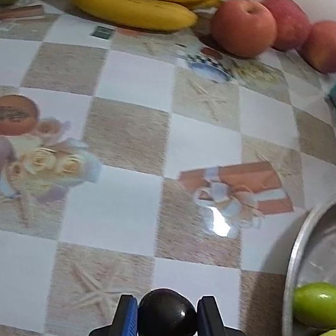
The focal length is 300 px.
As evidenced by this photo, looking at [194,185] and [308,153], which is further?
[308,153]

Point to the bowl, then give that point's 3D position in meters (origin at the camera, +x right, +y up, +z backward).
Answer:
(305, 233), at (0.103, -0.045, -0.203)

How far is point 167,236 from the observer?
207mm

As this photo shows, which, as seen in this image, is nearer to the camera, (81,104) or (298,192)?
(81,104)

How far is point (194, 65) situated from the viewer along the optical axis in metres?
0.29

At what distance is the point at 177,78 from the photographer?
27.9cm

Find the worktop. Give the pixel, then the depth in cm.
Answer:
(109, 136), 23.2 cm

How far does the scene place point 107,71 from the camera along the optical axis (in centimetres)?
26.1

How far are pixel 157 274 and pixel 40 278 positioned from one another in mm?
79

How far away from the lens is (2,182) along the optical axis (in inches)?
7.58

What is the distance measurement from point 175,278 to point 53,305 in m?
0.09

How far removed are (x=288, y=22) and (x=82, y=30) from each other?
0.795 ft

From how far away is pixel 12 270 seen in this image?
168mm

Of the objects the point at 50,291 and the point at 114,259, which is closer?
the point at 50,291

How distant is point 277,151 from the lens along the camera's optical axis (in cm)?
27.3

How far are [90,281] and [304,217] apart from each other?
0.622 feet

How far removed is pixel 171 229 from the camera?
0.21 m

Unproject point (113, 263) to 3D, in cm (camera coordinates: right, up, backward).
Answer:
(-3.6, -6.2, -18.9)

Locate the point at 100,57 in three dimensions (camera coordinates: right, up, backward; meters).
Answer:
(-0.063, 0.107, -0.267)

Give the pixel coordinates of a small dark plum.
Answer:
[166,319]
